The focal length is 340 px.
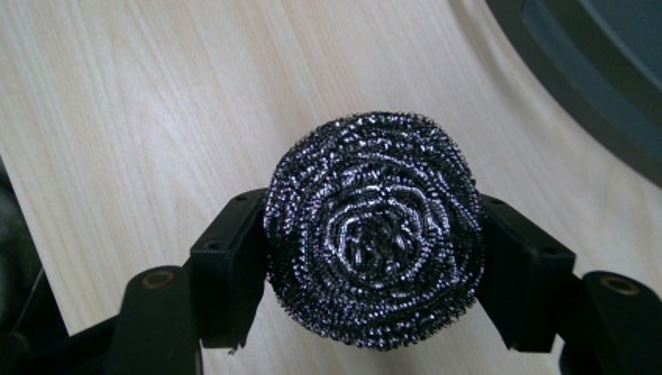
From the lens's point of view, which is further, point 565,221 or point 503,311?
point 565,221

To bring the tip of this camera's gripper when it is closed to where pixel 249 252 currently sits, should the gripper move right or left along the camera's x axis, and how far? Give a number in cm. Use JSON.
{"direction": "left", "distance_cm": 2.7}

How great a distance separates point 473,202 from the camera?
77 millimetres

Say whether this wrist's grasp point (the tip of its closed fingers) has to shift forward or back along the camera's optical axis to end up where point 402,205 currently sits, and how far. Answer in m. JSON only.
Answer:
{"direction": "back", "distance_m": 0.038}

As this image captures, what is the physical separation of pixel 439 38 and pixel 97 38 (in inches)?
6.31

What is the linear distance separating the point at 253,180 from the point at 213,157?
0.071 ft

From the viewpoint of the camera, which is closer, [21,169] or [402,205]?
[402,205]

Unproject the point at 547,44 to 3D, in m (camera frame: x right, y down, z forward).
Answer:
(0.089, -0.059, 0.138)

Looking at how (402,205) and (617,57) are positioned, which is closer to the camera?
(402,205)

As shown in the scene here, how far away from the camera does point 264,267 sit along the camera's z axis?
3.41 inches

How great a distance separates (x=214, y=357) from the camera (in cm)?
15.0

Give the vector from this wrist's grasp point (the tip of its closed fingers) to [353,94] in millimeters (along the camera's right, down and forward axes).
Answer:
(2, -49, 43)

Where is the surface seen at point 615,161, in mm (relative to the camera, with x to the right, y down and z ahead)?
(128, -11, 151)

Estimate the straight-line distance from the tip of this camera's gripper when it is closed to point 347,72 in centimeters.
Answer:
7.4

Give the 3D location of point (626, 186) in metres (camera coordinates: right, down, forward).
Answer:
(0.132, 0.000, 0.150)

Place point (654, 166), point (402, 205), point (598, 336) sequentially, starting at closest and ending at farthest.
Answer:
point (598, 336), point (402, 205), point (654, 166)

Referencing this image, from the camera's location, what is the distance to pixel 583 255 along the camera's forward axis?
0.149 meters

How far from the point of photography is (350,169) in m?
0.076

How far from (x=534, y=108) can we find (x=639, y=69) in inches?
1.67

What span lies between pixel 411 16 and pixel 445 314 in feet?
0.441

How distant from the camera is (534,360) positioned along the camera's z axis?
0.141 m

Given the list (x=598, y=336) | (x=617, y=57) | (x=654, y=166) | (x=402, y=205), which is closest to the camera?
(x=598, y=336)

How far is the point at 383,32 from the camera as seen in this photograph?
0.157 meters

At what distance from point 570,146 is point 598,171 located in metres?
0.016

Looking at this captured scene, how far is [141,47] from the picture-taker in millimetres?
159

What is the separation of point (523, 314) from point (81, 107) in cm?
19.0

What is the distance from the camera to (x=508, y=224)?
77mm
